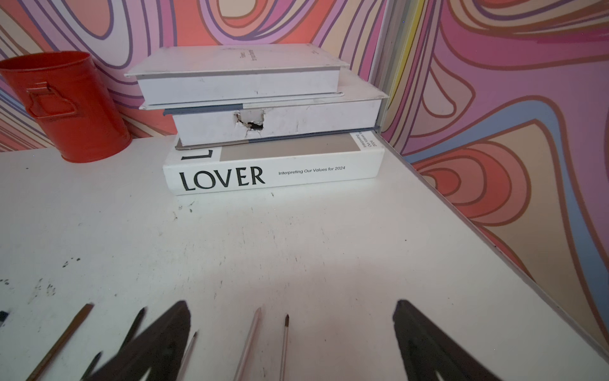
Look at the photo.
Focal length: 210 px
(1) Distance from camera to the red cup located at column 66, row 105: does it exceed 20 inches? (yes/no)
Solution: no
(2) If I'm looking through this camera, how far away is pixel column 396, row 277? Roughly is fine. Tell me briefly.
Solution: Roughly 8 inches from the viewpoint.
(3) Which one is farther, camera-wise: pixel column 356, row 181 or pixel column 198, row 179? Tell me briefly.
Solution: Farther: pixel column 356, row 181
